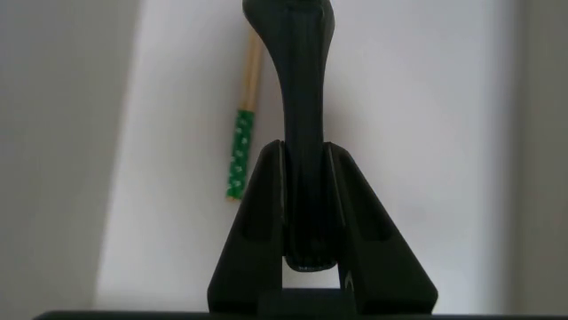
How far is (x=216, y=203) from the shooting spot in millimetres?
246

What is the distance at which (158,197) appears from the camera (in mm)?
247

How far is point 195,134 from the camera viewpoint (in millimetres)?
256

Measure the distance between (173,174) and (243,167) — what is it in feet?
0.205

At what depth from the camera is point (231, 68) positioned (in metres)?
0.256

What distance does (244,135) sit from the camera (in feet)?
0.820

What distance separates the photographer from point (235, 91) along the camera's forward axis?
257mm

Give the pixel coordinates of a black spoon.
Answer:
(297, 72)

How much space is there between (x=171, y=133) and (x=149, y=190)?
0.053m

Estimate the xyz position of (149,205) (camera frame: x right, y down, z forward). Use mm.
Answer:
(-112, 40, 245)

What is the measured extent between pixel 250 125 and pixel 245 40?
75mm

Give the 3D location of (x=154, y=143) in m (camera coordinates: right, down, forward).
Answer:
(-0.112, -0.013, 0.254)

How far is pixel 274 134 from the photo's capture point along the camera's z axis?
250mm

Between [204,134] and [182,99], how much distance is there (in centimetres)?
3.7

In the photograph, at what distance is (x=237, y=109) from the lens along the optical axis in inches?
10.07
